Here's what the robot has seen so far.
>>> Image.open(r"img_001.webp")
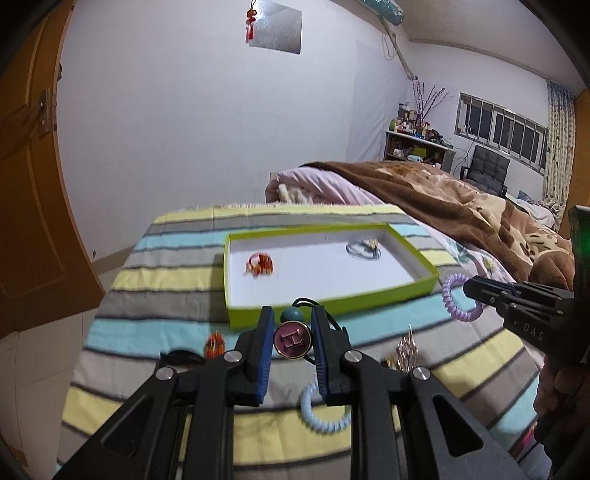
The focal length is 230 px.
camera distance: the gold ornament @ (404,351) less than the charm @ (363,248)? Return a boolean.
true
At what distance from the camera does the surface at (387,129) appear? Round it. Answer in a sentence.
From the look of it, the surface at (387,129) is 204 centimetres from the camera.
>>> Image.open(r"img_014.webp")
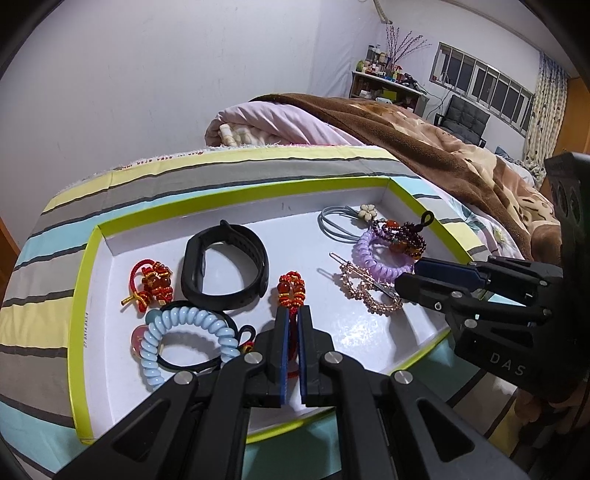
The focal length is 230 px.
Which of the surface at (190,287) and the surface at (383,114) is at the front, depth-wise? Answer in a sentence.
Between the surface at (190,287) and the surface at (383,114), the one more in the foreground is the surface at (190,287).
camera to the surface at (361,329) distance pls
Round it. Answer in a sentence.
The z-distance from the camera to the surface at (361,329) is 13 centimetres.
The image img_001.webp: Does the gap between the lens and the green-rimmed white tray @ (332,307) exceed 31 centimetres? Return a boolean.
false
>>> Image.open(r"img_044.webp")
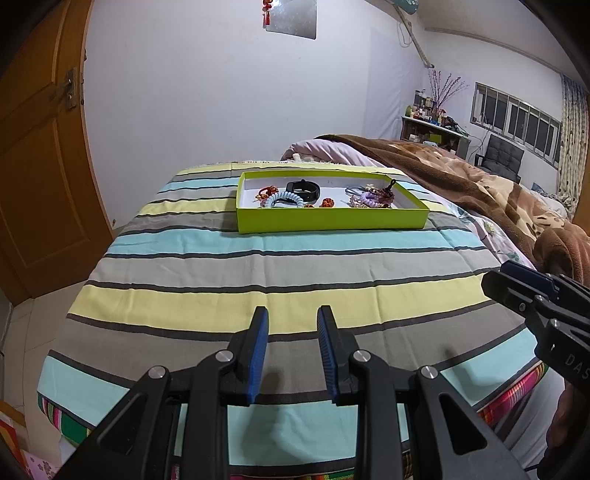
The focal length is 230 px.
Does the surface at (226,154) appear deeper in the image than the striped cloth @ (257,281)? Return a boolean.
true
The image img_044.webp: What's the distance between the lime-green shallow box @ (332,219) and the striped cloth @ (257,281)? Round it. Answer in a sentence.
Between the lime-green shallow box @ (332,219) and the striped cloth @ (257,281), the distance is 12 centimetres.
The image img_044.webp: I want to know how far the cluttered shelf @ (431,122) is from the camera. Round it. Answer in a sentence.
The picture puts the cluttered shelf @ (431,122) at a depth of 183 centimetres.
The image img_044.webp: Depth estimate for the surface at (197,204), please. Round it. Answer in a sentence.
From where the picture was taken, the surface at (197,204) is about 34 centimetres away.
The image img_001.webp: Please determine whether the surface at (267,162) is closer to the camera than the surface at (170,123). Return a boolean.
false
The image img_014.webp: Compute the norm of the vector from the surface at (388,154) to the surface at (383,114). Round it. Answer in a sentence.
Measured point to point, the surface at (388,154) and the surface at (383,114) are 55 centimetres apart.
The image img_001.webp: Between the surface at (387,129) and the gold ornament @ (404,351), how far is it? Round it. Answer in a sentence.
The segment joining the gold ornament @ (404,351) and the surface at (387,129) has a length of 253 centimetres.
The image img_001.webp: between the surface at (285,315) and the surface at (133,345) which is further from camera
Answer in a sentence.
Of the surface at (285,315) and the surface at (133,345), the one with the larger depth is the surface at (133,345).
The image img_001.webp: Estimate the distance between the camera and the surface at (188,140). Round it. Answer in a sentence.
The camera sees the surface at (188,140) at a depth of 102 centimetres.
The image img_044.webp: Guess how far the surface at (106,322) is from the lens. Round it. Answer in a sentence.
The surface at (106,322) sits 15 centimetres from the camera.
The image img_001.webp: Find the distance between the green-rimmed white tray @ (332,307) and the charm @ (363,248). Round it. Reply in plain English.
Straight-line distance, the green-rimmed white tray @ (332,307) to the charm @ (363,248): 16 centimetres.
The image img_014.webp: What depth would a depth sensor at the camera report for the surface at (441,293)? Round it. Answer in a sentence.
From where the picture was taken, the surface at (441,293) is about 11 centimetres away.
